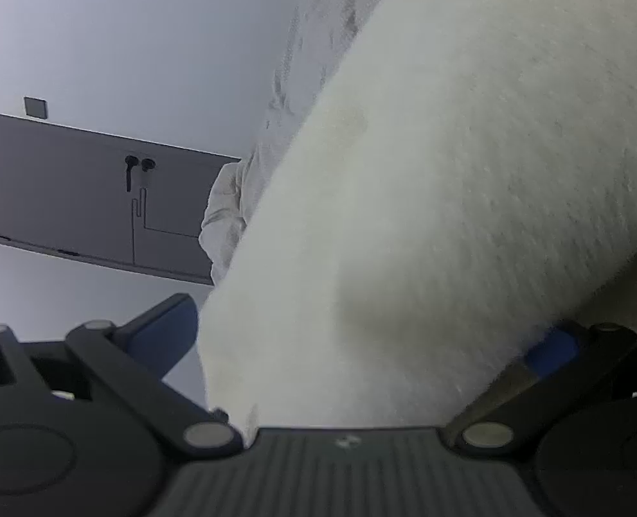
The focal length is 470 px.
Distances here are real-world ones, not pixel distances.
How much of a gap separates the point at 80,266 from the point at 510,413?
241.1 centimetres

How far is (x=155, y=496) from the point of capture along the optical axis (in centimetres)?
4.9

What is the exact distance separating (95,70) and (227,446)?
1536 millimetres

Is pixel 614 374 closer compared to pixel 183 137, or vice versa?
pixel 614 374

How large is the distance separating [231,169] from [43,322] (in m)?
1.503

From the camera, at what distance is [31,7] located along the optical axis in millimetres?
1084

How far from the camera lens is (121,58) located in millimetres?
1268

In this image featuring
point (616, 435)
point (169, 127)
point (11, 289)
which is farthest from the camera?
point (11, 289)

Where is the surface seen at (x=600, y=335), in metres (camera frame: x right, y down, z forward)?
(0.054, 0.017, 0.081)

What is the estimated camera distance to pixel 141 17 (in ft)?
3.806

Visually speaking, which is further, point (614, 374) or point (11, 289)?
point (11, 289)

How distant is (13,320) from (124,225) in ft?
2.535

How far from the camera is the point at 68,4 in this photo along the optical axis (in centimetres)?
110.0

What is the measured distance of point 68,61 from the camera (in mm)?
1256

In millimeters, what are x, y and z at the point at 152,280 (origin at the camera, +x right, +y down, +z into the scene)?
(-796, 125, 2212)

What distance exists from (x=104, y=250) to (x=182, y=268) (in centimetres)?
37.8

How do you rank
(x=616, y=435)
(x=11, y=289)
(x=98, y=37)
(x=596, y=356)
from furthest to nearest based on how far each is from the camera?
(x=11, y=289)
(x=98, y=37)
(x=596, y=356)
(x=616, y=435)

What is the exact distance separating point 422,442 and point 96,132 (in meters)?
1.702

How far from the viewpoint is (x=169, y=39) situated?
4.030 ft

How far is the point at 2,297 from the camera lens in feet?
6.423

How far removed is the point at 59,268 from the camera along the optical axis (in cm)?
211.7

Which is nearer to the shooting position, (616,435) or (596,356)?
(616,435)

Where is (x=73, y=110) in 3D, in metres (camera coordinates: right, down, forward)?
(-0.841, -0.469, 1.415)
